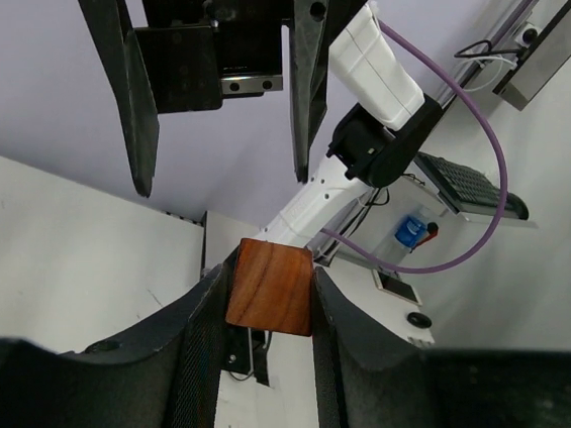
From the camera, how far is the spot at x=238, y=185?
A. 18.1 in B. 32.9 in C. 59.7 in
B
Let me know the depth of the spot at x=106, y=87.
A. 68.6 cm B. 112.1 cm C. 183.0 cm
A
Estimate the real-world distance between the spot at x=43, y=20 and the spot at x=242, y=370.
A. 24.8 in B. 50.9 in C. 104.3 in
A
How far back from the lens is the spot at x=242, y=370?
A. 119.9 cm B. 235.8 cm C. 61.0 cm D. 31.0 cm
C
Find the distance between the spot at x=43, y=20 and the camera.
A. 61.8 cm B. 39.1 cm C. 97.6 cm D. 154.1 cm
A
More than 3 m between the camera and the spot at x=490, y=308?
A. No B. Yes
A
